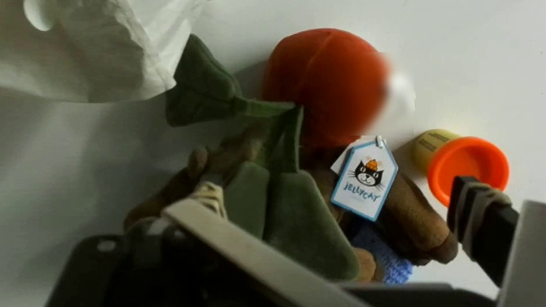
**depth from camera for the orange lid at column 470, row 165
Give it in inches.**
Maybe 11.3 in.

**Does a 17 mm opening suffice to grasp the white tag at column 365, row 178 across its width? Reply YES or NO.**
NO

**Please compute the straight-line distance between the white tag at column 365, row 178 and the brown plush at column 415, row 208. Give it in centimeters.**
Around 4.4 cm.

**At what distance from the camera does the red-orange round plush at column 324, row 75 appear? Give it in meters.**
0.254 m or so.

